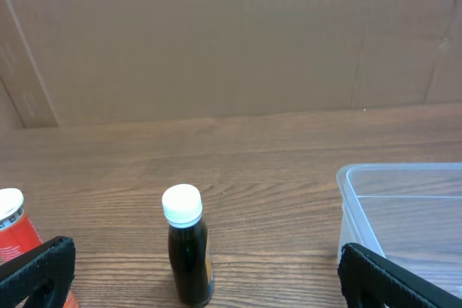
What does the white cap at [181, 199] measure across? 29 millimetres
